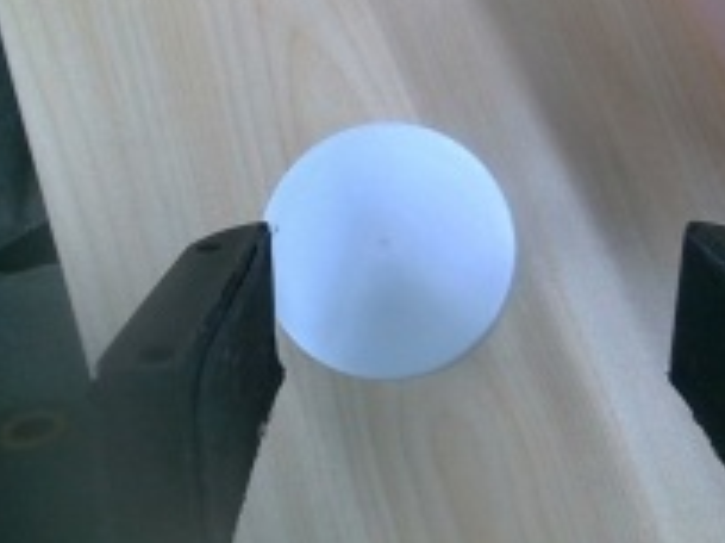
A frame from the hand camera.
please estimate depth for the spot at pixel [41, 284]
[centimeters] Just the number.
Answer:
31.9
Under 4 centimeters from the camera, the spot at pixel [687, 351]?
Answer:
No.
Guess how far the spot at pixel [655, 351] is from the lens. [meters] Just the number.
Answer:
0.165
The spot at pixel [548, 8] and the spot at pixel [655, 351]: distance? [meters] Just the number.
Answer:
0.081
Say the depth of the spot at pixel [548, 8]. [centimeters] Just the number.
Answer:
17.5
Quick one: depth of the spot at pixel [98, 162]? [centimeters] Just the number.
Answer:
18.9
